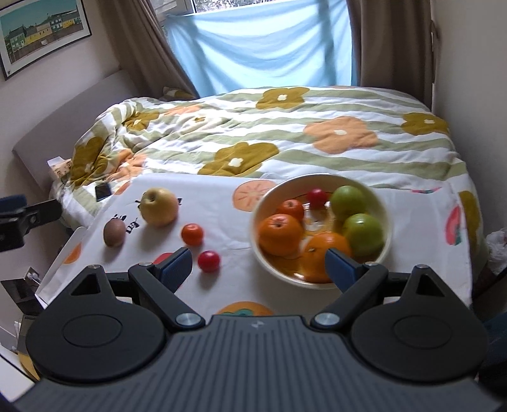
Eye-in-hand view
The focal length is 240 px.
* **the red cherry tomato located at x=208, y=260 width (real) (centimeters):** 3.2
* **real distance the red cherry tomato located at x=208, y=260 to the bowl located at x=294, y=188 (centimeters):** 17.9
